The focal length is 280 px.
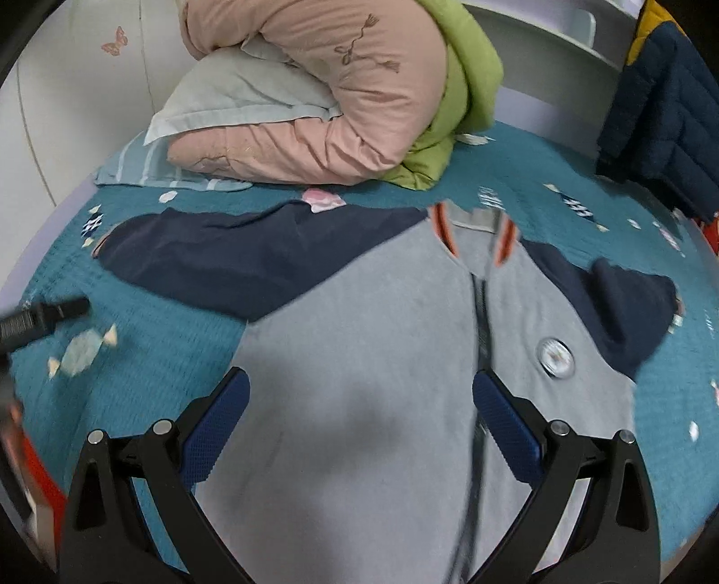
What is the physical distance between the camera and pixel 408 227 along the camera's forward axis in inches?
13.73

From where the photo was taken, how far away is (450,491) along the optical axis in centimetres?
17.1

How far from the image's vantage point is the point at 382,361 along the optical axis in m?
0.242

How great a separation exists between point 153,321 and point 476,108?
62.6 centimetres

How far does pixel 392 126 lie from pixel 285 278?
0.807 feet

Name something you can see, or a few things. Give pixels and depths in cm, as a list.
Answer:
- grey zip jacket (382,360): 24.4 cm
- teal bedspread (135,369): 21.9 cm
- pale pillow (234,95): 33.0 cm

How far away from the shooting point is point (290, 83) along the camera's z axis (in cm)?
33.1

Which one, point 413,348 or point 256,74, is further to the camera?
point 256,74

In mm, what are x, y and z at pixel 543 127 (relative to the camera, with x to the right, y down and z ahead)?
(662, -593, 695)

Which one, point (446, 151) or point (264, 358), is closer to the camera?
point (264, 358)

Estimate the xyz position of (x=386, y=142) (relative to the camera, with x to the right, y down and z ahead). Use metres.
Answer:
(0.038, -0.205, 0.337)

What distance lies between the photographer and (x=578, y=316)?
0.879ft

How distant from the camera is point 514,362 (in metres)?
0.239

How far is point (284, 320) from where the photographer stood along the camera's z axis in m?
0.266

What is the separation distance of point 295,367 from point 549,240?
42.0cm

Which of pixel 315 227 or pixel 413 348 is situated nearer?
pixel 413 348

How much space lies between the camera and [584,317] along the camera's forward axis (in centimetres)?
26.6

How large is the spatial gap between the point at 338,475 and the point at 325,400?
66 millimetres
